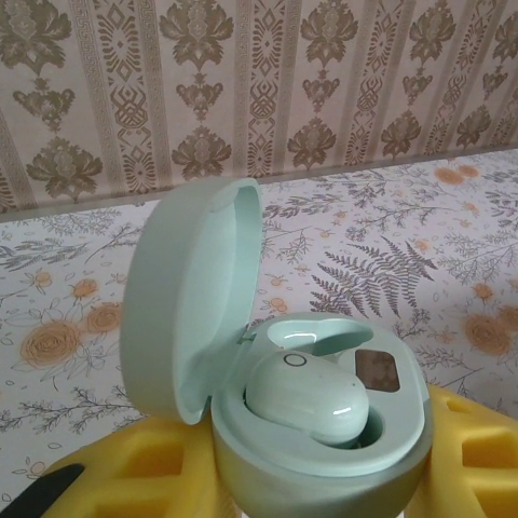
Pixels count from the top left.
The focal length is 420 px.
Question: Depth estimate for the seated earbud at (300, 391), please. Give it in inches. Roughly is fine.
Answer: 3

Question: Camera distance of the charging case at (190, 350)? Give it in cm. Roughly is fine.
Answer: 8

